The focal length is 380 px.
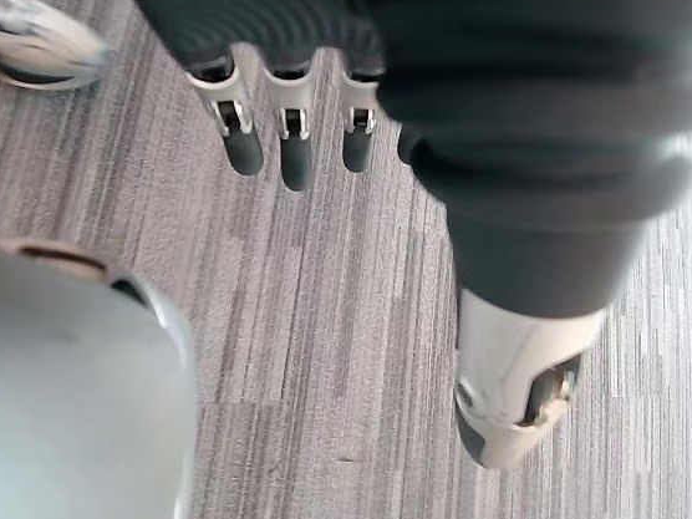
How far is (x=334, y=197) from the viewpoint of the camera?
682 mm

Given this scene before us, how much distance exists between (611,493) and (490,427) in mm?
1196

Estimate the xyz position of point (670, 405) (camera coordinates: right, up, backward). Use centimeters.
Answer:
(102.8, -46.2, -119.7)

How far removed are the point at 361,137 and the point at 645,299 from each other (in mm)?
1379

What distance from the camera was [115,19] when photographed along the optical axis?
0.51m

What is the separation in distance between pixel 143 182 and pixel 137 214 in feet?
0.15

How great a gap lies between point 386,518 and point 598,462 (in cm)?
65.2

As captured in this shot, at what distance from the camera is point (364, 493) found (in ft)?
2.20

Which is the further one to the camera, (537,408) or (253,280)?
(253,280)

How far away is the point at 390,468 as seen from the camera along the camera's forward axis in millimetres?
703

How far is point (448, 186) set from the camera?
6.3 cm

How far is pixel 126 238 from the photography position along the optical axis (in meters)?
0.50

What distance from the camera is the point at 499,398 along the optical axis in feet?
0.48

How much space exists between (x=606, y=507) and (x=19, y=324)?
1.32 m

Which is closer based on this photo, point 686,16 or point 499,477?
point 686,16

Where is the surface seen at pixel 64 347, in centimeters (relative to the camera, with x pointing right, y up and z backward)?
(-13.0, -4.1, -17.3)

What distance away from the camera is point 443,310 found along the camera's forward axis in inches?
30.91

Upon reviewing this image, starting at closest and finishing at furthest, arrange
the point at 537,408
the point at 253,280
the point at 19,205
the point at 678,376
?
the point at 537,408 → the point at 19,205 → the point at 253,280 → the point at 678,376

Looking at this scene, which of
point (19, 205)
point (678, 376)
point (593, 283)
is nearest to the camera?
point (593, 283)

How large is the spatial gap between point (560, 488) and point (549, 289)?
1105mm

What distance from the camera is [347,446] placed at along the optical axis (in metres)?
0.66

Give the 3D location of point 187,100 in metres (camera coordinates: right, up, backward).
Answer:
(-0.234, 0.235, -0.556)

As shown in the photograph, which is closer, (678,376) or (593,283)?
(593,283)
